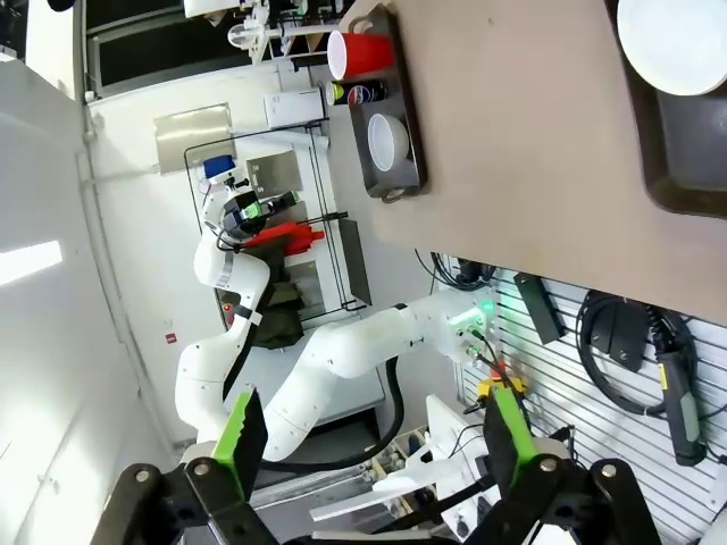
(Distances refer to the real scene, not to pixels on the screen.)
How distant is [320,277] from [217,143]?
5.640 ft

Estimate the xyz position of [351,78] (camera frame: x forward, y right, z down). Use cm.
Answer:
(77.1, -3.6, -41.3)

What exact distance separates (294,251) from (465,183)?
345.9 centimetres

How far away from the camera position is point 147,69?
3389 mm

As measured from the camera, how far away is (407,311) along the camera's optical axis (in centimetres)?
91.9

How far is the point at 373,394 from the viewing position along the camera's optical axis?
428.8cm

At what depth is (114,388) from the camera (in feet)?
9.738

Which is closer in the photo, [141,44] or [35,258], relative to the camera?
[35,258]

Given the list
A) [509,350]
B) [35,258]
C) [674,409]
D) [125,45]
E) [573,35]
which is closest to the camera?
[573,35]

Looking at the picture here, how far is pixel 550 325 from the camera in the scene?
72.8 centimetres

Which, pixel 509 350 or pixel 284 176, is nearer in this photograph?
pixel 509 350

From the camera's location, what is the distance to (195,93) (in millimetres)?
3530

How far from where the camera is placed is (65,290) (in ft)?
8.187

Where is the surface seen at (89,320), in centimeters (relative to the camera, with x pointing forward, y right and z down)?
(279.7, -226.4, 31.5)

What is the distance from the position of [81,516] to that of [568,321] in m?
2.864

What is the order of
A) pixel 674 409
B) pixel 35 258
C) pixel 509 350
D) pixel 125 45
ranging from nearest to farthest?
pixel 674 409, pixel 509 350, pixel 35 258, pixel 125 45

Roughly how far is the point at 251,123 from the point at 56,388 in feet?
9.684

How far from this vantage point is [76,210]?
2.858 metres

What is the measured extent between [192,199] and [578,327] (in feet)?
12.250

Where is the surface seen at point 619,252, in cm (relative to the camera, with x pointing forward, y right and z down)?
(39.3, 27.3, -3.2)

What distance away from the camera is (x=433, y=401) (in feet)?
4.029

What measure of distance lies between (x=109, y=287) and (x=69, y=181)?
3.472 feet
